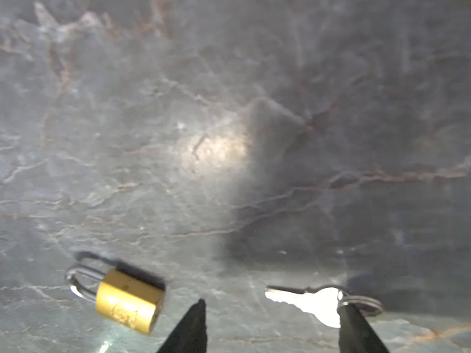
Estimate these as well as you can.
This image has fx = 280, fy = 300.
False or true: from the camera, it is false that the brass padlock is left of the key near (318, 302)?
false
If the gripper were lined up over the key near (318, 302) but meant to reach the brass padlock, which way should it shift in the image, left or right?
left
